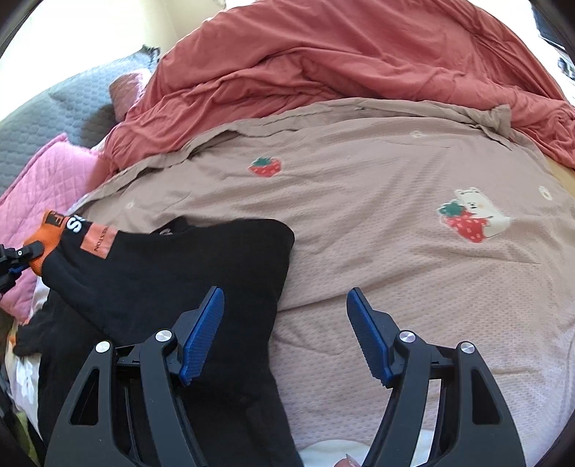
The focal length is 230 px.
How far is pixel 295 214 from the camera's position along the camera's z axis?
10.53 inches

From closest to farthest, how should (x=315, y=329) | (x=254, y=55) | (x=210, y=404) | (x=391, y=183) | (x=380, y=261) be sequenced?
(x=210, y=404) < (x=315, y=329) < (x=380, y=261) < (x=391, y=183) < (x=254, y=55)

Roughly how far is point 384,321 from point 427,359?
2.8 cm

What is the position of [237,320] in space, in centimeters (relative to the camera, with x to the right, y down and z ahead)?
(-4.1, 7.1, 17.1)

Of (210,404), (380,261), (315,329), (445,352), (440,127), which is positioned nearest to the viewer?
(445,352)

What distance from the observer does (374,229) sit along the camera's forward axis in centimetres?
22.3

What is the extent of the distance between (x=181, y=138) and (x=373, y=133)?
0.413 metres

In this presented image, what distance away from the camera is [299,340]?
169 millimetres

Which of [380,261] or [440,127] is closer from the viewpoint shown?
[380,261]

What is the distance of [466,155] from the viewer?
266mm

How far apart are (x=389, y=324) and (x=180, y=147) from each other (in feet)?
1.760

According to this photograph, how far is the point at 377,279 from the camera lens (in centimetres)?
18.4

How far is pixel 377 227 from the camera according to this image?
0.731 ft

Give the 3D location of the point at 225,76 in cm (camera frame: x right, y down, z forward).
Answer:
(-14.4, -36.5, 41.5)

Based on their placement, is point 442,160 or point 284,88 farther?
point 284,88

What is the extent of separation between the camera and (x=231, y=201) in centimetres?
30.8

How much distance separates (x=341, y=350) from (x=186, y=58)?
2.206ft

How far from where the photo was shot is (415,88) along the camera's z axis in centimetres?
34.0

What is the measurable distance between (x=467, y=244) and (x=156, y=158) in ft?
1.952

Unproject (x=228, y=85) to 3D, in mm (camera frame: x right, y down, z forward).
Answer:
(-135, -340, 423)

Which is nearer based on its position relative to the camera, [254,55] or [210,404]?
[210,404]

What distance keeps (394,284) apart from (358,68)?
0.439m

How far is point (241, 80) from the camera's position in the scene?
1.364 ft
